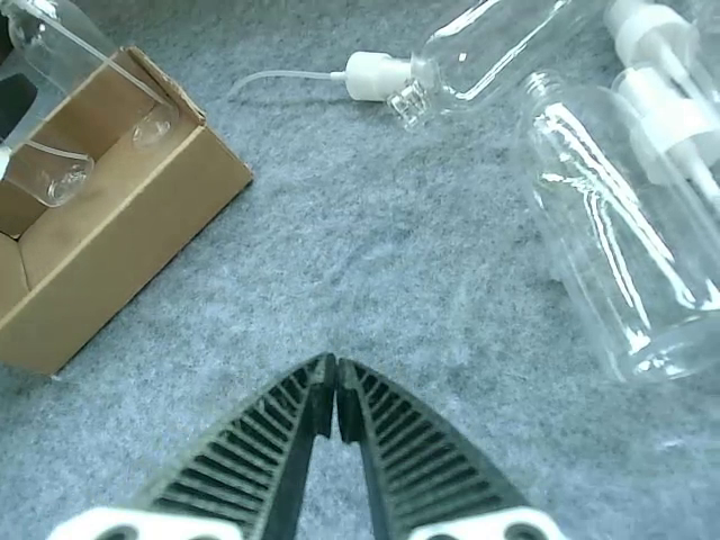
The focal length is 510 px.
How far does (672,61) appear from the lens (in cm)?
17.1

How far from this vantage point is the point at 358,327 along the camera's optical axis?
199mm

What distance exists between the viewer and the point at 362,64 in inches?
9.51

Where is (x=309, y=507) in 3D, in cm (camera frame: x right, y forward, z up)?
(-2.1, 17.3, -8.1)

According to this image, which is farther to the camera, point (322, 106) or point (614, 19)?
point (322, 106)

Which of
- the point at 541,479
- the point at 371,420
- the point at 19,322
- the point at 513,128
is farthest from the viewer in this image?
the point at 19,322

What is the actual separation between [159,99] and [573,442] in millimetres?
320

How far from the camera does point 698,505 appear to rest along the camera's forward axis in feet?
0.421

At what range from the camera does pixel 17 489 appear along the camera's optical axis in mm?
240

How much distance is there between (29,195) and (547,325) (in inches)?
13.59

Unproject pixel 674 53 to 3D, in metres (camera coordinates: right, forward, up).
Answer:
(0.102, 0.172, 0.074)

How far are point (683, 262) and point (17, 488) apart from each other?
0.977 feet

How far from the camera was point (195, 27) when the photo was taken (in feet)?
1.287

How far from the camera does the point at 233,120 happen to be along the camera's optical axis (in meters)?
0.307

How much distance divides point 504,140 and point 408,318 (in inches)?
3.34

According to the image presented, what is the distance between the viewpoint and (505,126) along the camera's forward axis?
21.2 centimetres

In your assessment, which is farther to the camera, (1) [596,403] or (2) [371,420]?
(1) [596,403]
